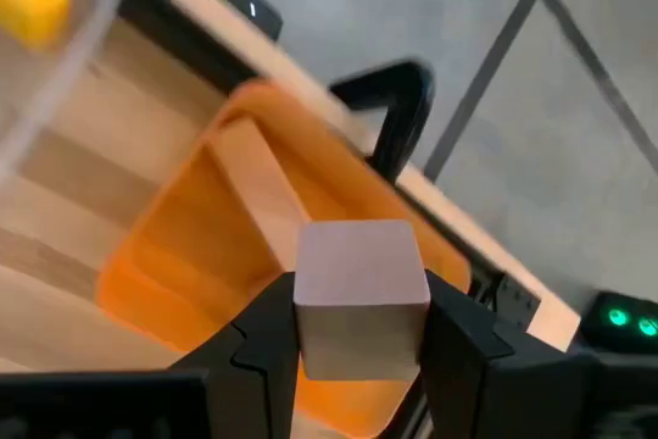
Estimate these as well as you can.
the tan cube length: 0.042 meters.
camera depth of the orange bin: 0.252 meters.
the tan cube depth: 0.090 meters.
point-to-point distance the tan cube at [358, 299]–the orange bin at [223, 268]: 0.177 meters.
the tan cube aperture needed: 0.029 meters.
